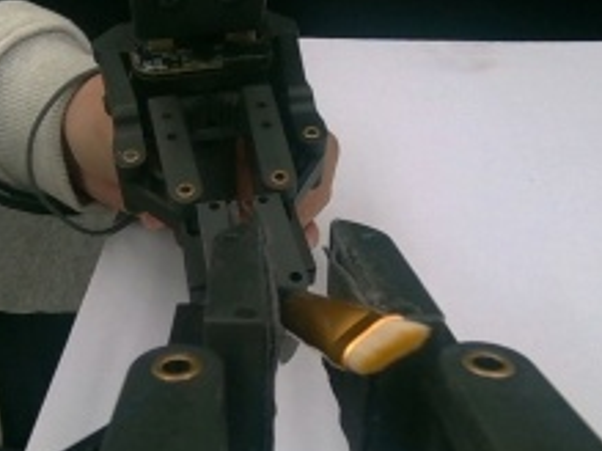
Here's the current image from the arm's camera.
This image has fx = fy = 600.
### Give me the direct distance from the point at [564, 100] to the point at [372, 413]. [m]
Somewhere around 0.398 metres.

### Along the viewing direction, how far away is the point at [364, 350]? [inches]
The depth is 2.8 inches.

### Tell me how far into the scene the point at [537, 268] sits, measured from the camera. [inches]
Approximately 11.8 inches.

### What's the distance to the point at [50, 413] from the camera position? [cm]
Estimated at 22.8 centimetres.

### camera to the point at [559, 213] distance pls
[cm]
Depth: 33.0 centimetres.

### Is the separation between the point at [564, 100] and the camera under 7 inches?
nope

